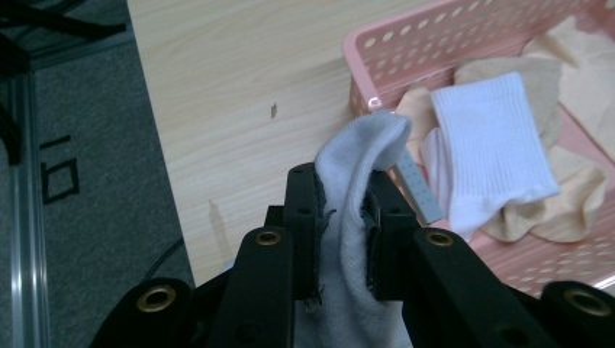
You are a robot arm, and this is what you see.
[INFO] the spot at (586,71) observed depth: 11.7 inches
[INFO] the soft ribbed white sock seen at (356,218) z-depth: 3.5 inches
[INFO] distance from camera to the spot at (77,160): 41.0 inches
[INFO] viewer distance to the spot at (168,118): 12.2 inches
